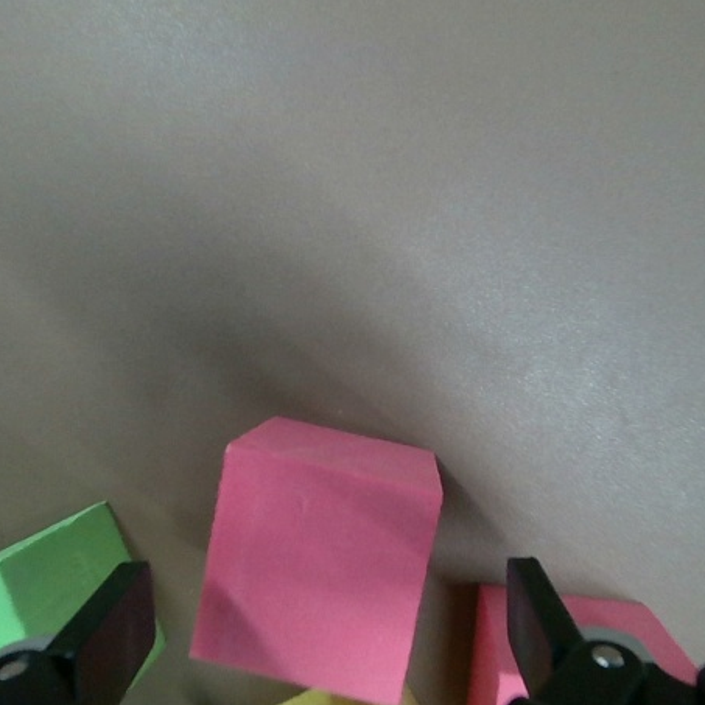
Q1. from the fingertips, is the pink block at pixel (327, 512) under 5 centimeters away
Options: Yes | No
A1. Yes

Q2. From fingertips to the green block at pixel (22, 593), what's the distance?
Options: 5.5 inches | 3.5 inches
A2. 3.5 inches

